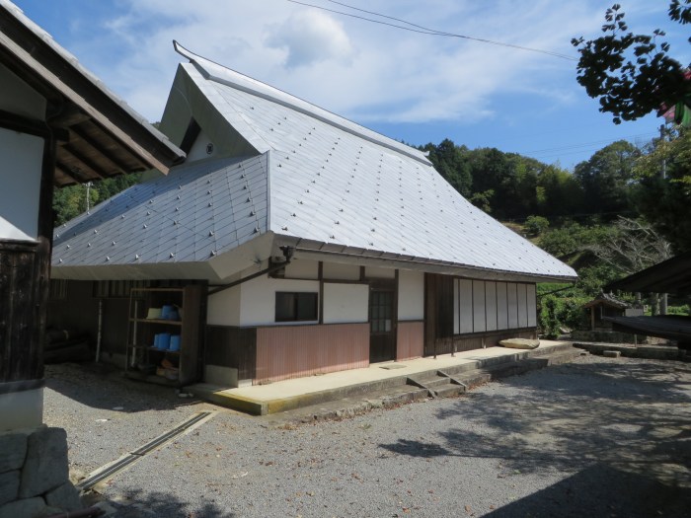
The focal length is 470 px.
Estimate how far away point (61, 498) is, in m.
3.482
